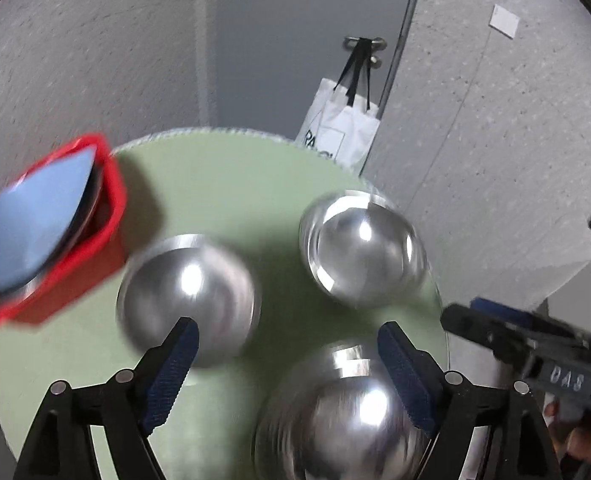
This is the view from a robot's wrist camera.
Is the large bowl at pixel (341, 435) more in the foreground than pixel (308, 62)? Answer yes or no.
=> yes
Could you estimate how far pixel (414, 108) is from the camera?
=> 682 millimeters
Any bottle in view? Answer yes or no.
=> no
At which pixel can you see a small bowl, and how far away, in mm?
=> (189, 282), 226 millimeters
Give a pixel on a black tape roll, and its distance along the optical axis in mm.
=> No black tape roll in view, so I can't say.
